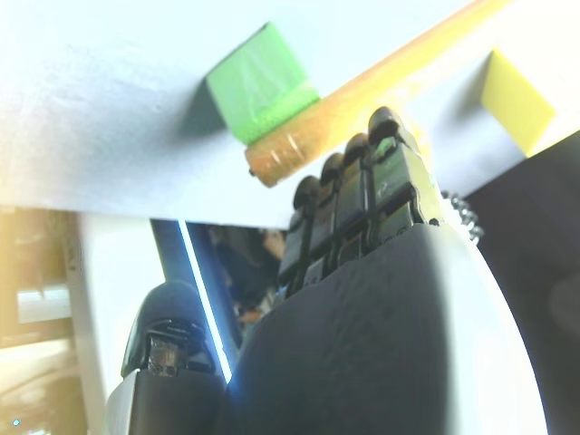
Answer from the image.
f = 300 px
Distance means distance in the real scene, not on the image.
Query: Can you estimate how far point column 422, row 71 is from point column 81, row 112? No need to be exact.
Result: 202 mm
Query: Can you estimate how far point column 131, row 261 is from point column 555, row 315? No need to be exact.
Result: 951 mm
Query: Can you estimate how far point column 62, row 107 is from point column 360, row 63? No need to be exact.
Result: 209 mm
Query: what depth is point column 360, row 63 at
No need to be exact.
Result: 243 mm
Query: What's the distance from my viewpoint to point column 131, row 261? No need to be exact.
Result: 544 mm
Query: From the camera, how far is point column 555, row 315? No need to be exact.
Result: 718 mm
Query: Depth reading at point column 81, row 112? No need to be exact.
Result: 181 mm
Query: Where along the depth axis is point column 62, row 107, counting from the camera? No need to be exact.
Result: 173 mm
